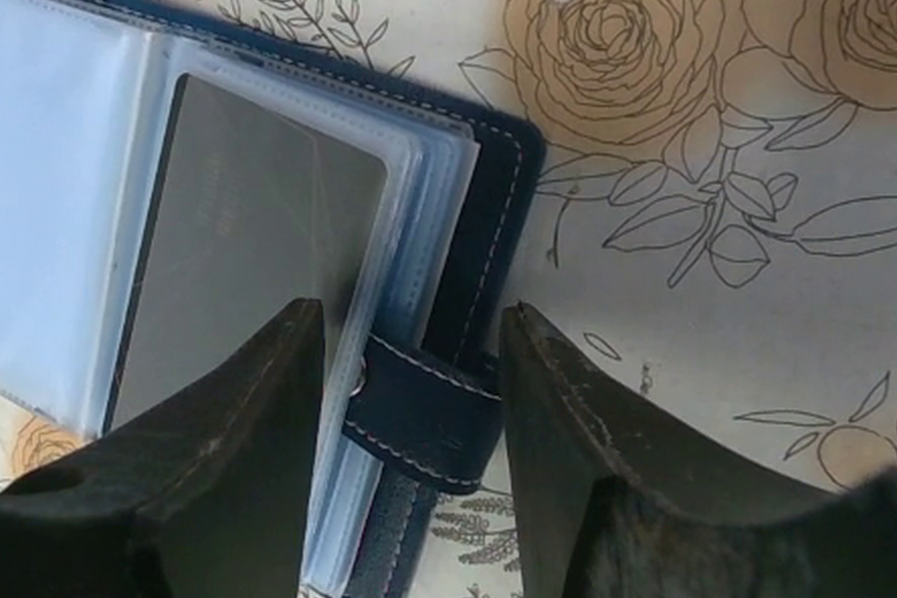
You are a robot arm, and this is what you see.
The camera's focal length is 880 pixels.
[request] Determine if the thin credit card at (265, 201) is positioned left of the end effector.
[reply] yep
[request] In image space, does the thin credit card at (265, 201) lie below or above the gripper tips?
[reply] above
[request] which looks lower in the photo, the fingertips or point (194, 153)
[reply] the fingertips
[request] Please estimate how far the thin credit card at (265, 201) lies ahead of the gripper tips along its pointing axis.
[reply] 24 mm
